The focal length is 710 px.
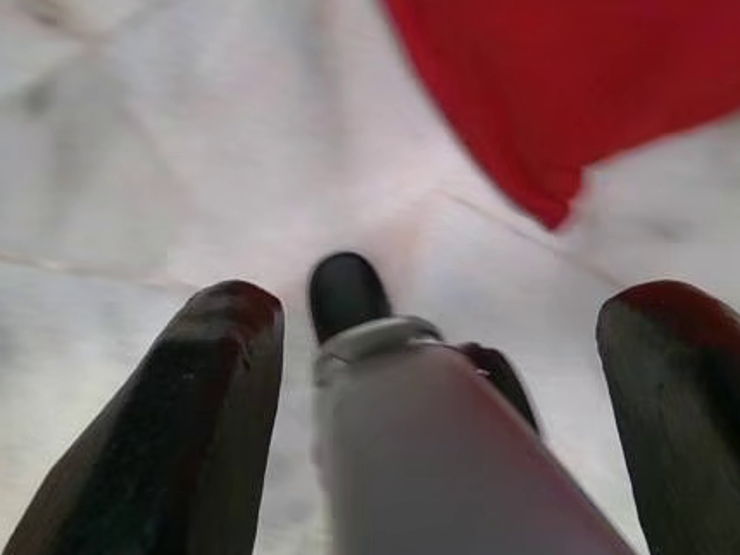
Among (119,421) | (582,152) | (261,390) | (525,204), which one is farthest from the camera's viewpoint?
(525,204)

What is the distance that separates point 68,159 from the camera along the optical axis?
24.52 inches

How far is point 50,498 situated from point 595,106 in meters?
0.47

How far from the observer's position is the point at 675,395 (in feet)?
0.26

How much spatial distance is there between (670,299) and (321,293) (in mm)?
524

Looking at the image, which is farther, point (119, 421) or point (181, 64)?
point (181, 64)

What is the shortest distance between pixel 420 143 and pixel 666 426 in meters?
0.56

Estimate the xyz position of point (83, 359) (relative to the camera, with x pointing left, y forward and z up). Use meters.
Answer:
(0.255, 0.631, -0.073)

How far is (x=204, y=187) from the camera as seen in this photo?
624mm

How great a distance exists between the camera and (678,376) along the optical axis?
77 mm

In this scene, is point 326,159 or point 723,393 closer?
point 723,393

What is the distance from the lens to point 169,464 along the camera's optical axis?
0.06 metres

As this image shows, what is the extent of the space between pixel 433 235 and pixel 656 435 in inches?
21.45

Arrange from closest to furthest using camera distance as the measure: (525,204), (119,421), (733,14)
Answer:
(119,421)
(733,14)
(525,204)

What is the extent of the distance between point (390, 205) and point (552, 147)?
0.520 feet

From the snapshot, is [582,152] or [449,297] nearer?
[582,152]

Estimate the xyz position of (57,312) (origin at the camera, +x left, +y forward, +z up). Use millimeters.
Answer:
(277, 628, -31)

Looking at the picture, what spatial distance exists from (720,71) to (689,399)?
39.2 cm

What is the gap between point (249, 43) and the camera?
616mm

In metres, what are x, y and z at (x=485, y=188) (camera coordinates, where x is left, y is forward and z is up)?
(-0.104, 0.622, 0.080)

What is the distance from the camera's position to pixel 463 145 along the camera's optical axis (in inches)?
24.23

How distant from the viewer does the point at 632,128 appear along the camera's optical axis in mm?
467

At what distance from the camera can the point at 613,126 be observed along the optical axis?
47.4 cm
